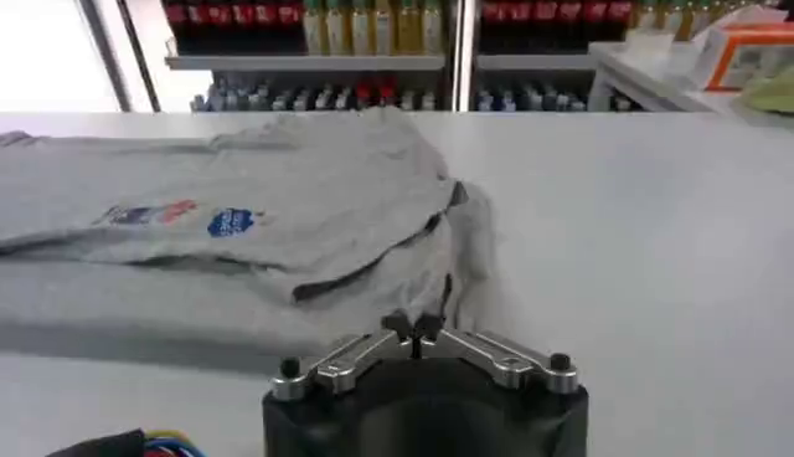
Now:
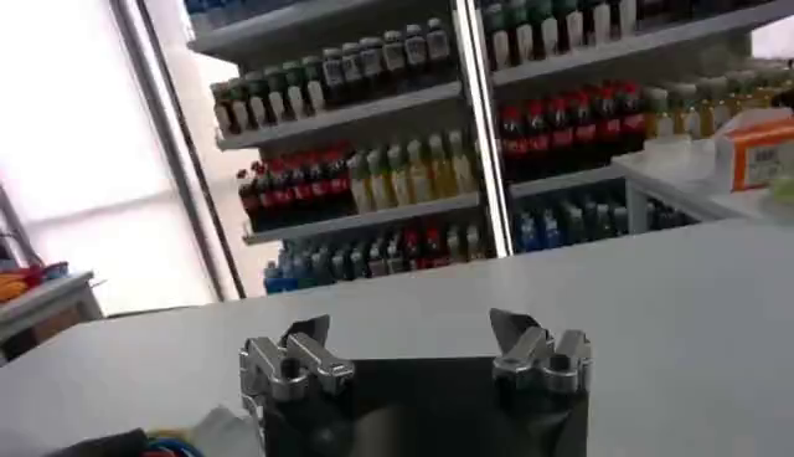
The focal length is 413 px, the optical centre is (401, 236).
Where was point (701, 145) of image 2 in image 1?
[679, 47]
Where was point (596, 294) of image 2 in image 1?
[573, 157]
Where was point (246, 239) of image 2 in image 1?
[169, 60]
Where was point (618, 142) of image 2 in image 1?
[599, 28]
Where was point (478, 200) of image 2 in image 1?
[443, 64]
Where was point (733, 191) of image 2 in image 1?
[707, 91]
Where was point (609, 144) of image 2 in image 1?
[591, 28]
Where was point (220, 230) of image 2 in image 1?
[135, 42]
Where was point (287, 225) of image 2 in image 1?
[221, 52]
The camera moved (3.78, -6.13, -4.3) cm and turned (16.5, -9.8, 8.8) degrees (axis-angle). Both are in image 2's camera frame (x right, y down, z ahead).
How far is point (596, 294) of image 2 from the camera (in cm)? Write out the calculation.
Same point in image 1: (573, 157)
Lens distortion: small
With the camera's turn undone = (573, 157) rotated by (-16.5, 9.8, -8.8) degrees = (652, 242)
Disparity in x = 652 - 596 = 56 px
Pixels from centre = 652 - 401 = 251 px
Depth = (focal length × move right - pixels from centre × move ahead) / disparity = (413 × 3.78 - 251 × (-4.3)) / 56 = (1561.14 - (-1079.3)) / 56 = 2640.44 / 56 = 47.2 cm
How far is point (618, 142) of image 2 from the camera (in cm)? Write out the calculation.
Same point in image 1: (599, 28)
Lens distortion: small
With the camera's turn undone = (599, 28) rotated by (-16.5, 9.8, -8.8) degrees = (640, 118)
Disparity in y = 118 - 142 = -24 px
Pixels from centre = 118 - 236 = -118 px
Depth = (focal length × move down - pixels from centre × move ahead) / disparity = (413 × (-6.13) - (-118) × (-4.3)) / (-24) = (-2531.69 - 507.4) / (-24) = -3039.09 / (-24) = 126.6 cm
